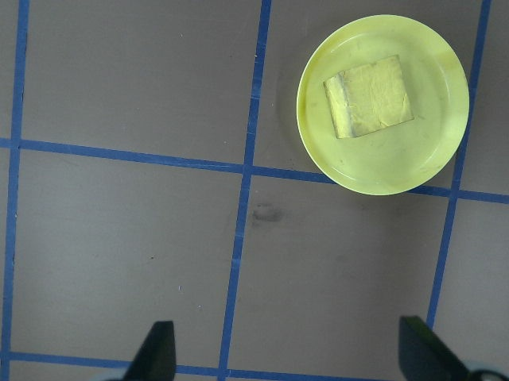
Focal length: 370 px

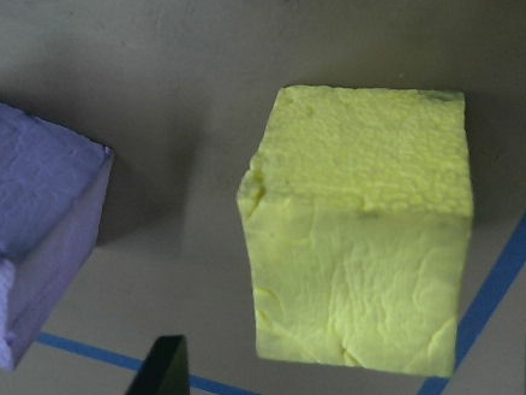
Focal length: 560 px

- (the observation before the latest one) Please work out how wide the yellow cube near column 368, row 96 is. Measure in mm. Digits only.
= 72
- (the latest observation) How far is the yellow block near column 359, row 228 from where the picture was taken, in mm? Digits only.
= 136
